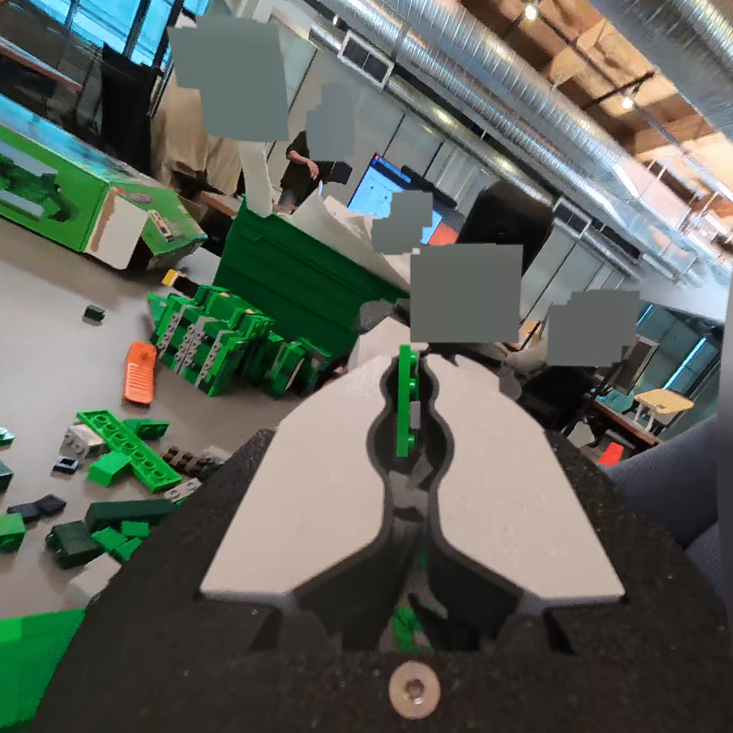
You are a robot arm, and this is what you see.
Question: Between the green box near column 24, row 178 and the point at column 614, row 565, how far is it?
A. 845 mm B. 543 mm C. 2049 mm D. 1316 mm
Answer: B

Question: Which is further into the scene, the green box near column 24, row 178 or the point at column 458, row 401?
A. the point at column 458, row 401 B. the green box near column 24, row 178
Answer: B

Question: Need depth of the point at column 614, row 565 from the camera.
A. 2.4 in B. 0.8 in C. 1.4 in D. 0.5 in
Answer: A

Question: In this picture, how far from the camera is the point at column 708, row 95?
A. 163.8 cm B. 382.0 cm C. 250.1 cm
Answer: C

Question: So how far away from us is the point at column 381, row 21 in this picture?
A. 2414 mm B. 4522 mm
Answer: B

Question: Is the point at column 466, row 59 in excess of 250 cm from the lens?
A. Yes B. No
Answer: A

